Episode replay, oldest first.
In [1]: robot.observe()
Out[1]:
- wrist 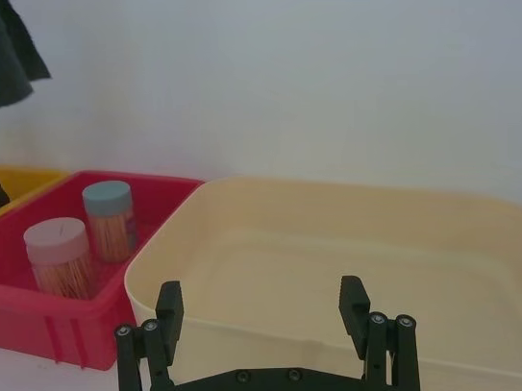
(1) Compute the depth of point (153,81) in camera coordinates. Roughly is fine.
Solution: roughly 445 millimeters
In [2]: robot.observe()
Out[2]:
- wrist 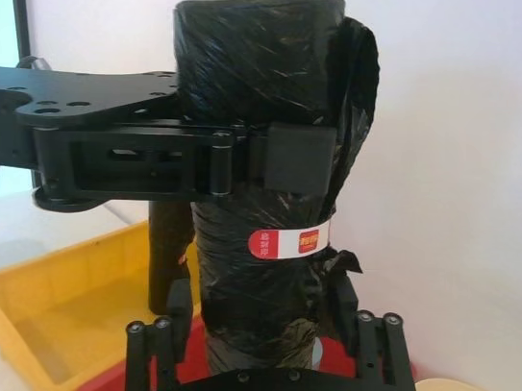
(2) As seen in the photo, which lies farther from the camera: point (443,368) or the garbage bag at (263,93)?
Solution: point (443,368)
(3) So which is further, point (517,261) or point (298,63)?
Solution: point (517,261)
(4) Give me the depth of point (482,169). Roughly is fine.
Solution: roughly 298 millimeters
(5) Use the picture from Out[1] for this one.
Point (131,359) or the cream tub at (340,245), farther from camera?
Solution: the cream tub at (340,245)
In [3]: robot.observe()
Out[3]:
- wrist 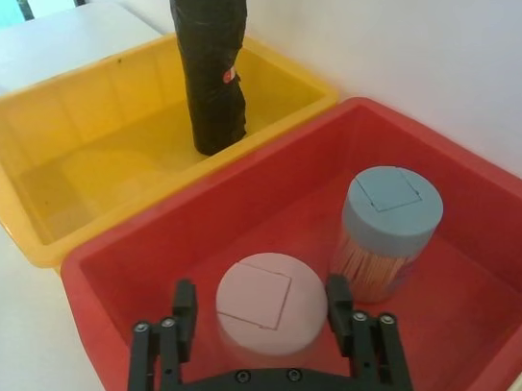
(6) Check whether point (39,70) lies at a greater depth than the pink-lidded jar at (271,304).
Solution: yes
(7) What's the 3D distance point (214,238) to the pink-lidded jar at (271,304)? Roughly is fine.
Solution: roughly 107 millimeters
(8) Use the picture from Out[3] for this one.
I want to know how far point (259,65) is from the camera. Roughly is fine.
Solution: roughly 341 millimeters
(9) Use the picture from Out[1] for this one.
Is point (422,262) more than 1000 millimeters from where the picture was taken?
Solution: no
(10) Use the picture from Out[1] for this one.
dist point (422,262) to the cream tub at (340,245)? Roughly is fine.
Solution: roughly 92 millimeters
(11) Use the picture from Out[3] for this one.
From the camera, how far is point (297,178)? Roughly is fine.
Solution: roughly 291 millimeters
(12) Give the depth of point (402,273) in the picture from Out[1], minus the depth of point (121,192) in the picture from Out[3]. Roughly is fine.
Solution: 98 millimeters
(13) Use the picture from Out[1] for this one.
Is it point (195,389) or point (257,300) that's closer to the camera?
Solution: point (195,389)
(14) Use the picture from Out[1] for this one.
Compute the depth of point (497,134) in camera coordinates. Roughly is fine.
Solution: roughly 405 millimeters
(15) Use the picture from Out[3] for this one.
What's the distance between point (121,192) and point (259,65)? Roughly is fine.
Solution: roughly 165 millimeters
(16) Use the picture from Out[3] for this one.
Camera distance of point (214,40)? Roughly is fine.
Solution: roughly 267 millimeters
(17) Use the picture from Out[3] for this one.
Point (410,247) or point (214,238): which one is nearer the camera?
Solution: point (410,247)
